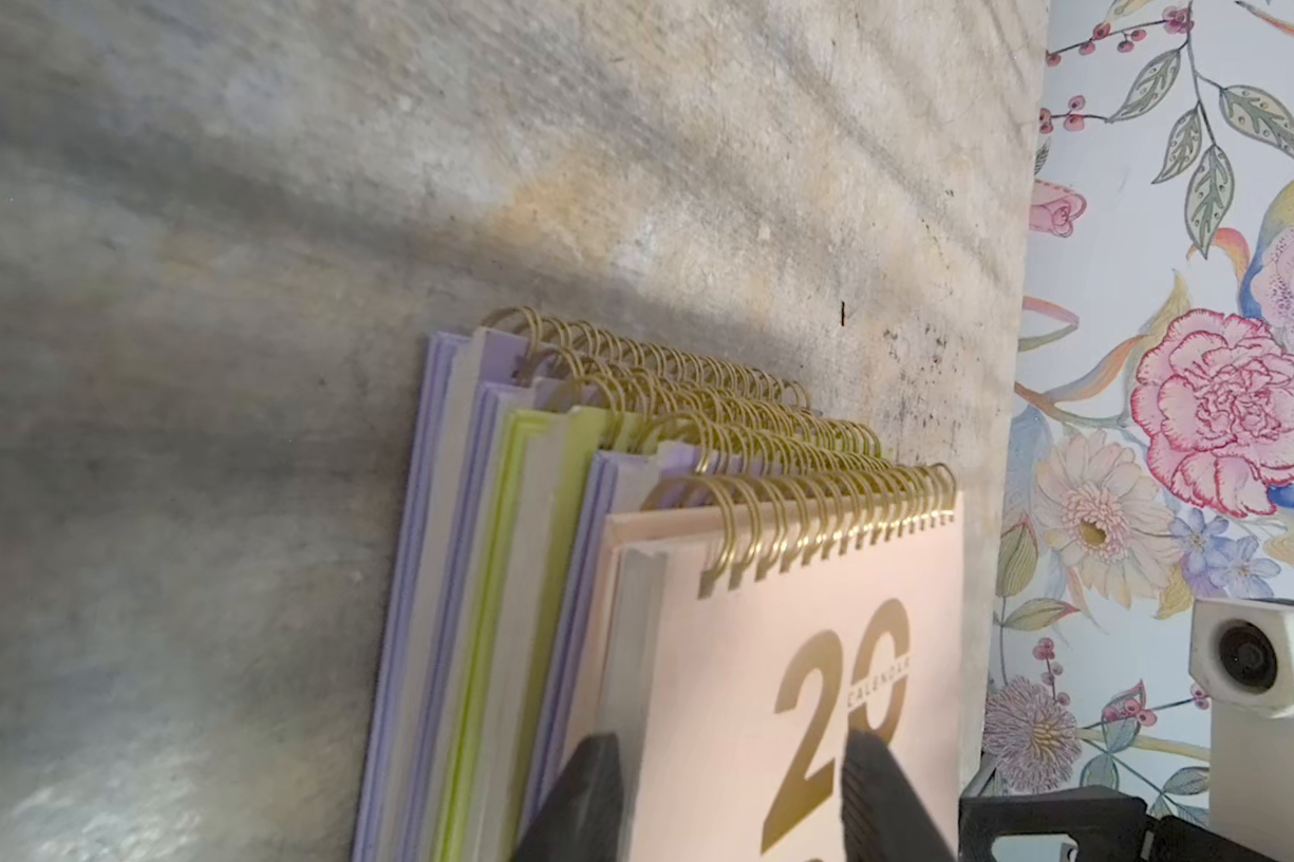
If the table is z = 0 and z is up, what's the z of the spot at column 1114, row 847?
11.5 centimetres
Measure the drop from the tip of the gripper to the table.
7.8 centimetres
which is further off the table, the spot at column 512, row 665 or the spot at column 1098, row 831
the spot at column 1098, row 831
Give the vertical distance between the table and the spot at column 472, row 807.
3.3 centimetres
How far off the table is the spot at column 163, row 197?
0.0 centimetres
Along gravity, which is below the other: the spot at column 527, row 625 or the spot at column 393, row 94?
the spot at column 393, row 94
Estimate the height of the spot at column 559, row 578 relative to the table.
4.2 centimetres
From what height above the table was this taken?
12.5 centimetres
